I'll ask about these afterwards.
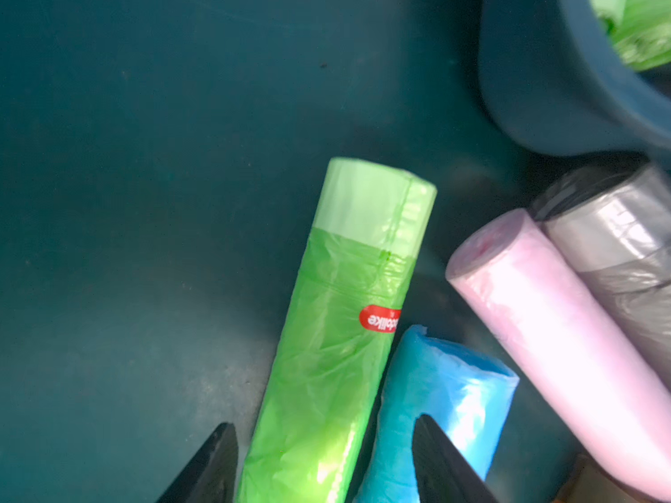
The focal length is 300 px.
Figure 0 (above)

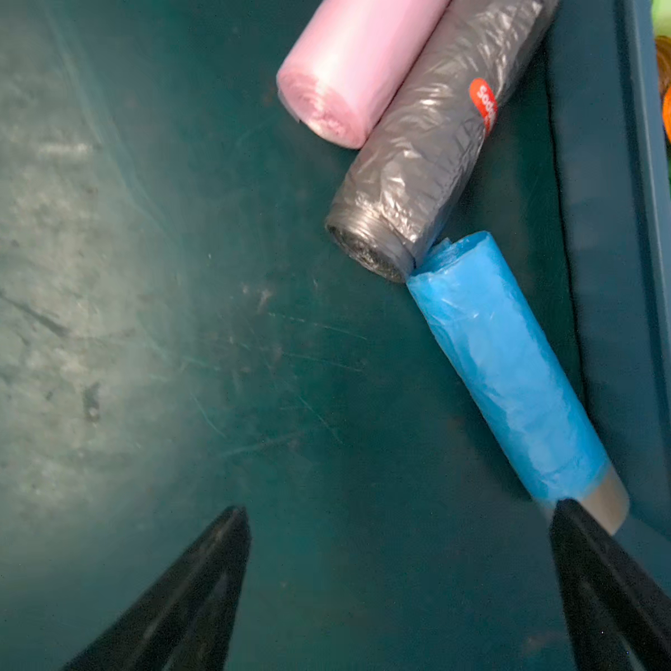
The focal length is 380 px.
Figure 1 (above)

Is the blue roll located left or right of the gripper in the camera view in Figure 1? Right
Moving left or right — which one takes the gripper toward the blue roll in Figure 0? Right
